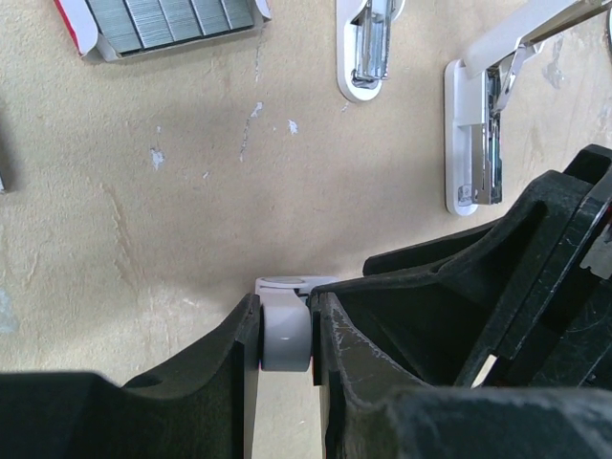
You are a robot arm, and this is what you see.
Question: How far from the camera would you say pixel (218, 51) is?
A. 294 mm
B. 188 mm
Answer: B.

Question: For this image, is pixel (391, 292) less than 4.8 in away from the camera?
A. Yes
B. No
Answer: B.

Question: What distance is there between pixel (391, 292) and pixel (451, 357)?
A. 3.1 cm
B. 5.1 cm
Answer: A.

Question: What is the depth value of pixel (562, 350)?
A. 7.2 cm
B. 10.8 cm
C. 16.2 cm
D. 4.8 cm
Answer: B.

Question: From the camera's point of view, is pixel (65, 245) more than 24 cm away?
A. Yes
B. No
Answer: B.

